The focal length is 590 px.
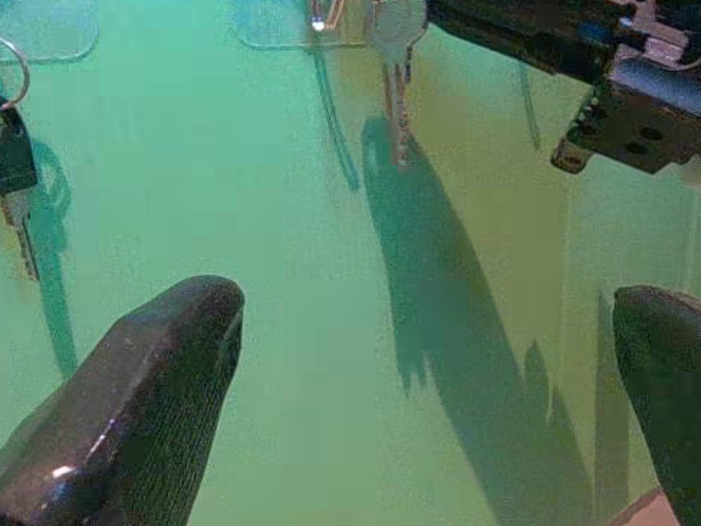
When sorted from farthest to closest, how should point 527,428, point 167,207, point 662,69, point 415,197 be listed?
point 527,428 → point 415,197 → point 167,207 → point 662,69

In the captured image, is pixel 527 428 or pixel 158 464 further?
pixel 527 428

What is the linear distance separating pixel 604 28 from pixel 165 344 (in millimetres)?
127

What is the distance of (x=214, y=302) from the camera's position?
3.54 inches

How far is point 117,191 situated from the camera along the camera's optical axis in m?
0.16

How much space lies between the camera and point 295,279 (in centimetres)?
19.2

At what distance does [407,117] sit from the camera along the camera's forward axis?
201mm

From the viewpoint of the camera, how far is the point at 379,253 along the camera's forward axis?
20.9 centimetres

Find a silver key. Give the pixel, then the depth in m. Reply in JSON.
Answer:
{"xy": [397, 33], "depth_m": 0.160}

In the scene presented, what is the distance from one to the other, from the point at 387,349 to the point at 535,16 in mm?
127

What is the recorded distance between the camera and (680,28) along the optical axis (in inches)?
5.22

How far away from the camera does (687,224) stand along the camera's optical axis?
326 mm

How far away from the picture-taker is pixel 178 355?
74 millimetres

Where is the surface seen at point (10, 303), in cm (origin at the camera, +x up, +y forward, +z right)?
(-1.0, 14.9, -8.4)

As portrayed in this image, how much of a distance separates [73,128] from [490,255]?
0.16 meters

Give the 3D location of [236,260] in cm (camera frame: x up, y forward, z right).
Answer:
(0.1, 17.9, -3.4)

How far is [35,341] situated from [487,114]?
168 mm

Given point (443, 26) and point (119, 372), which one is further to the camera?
point (443, 26)
